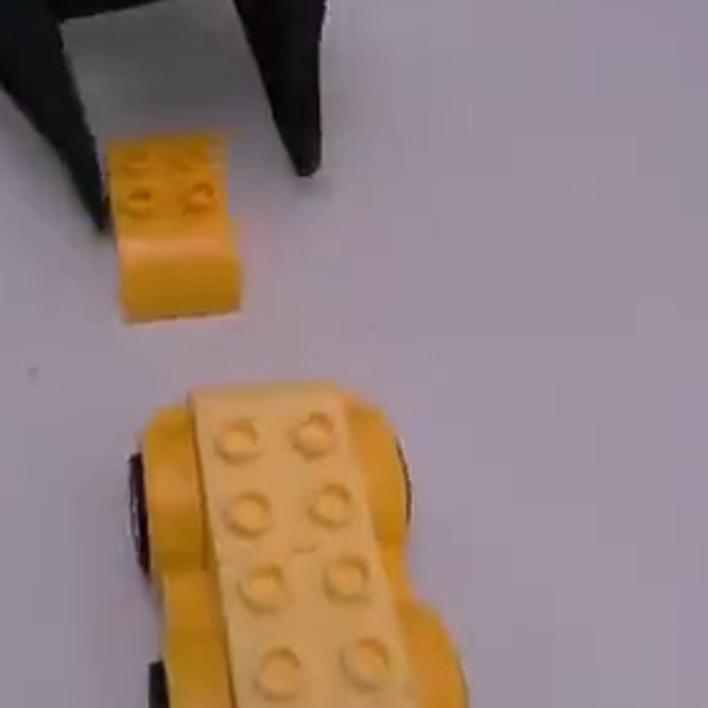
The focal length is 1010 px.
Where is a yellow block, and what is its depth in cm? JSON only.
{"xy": [172, 226], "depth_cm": 26.6}
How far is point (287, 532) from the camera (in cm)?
19.6
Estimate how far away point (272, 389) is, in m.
0.219
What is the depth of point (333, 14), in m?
0.357
